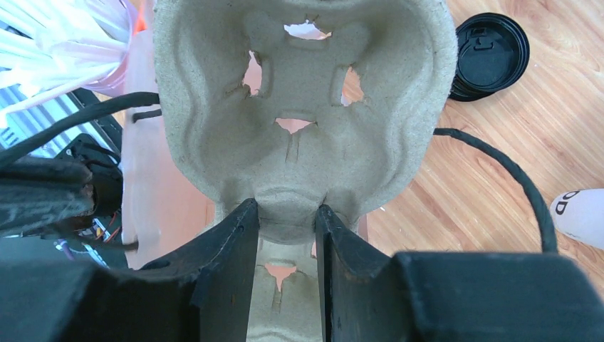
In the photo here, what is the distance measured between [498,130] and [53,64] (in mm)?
525

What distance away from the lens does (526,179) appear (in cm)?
41.6

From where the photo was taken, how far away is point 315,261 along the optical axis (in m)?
0.21

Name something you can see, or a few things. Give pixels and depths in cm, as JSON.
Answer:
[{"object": "carrier", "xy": [206, 92], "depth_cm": 11.5}]

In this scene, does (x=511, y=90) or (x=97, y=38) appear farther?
(x=511, y=90)

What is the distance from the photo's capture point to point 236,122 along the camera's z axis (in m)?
0.14

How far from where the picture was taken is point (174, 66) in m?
0.10

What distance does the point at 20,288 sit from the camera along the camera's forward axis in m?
0.03

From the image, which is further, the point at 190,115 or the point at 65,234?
the point at 65,234

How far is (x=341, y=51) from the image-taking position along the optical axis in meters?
0.14

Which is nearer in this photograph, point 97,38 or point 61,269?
point 61,269

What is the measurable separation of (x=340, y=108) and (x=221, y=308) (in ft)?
0.35

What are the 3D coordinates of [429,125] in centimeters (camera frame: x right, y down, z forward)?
(4.8, -1.6, 11.2)

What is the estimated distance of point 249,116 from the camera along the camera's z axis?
0.15 m

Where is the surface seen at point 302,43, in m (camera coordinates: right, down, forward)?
(0.002, -0.057, 0.139)

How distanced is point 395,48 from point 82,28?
289 millimetres

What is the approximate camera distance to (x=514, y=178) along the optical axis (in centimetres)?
41.7

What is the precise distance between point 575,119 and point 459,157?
162 millimetres
